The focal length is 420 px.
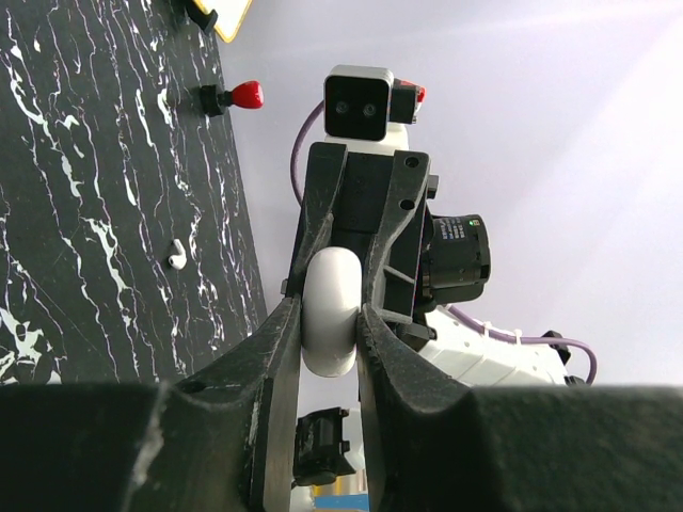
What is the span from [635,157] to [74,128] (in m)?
0.779

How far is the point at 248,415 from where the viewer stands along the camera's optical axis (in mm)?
63

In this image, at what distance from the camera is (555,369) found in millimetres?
431

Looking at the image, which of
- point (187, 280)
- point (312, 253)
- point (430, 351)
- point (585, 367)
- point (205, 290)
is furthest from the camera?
point (585, 367)

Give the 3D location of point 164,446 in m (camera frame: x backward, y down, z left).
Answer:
(-0.036, 0.016, 0.014)

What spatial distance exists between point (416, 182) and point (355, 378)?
70.8 centimetres

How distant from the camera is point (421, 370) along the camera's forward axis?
8.8 cm

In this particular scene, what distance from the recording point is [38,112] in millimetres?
262

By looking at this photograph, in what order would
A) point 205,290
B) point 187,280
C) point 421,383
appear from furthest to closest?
1. point 205,290
2. point 187,280
3. point 421,383

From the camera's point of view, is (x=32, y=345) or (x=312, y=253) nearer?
(x=312, y=253)

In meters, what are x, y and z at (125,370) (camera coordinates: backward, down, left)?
(-0.324, 0.087, 0.163)

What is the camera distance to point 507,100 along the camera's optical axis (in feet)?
2.183

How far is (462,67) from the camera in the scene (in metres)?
0.657

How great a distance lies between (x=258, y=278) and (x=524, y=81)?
1.778 feet

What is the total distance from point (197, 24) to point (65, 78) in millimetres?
286

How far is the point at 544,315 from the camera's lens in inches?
30.05

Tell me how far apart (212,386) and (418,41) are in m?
0.698

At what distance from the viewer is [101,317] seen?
303 millimetres

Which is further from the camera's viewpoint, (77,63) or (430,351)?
(430,351)

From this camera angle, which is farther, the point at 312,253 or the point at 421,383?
the point at 312,253

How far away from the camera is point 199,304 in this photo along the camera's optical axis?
0.477 meters

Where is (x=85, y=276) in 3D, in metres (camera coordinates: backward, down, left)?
(-0.290, 0.012, 0.173)

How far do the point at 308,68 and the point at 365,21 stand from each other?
0.112m
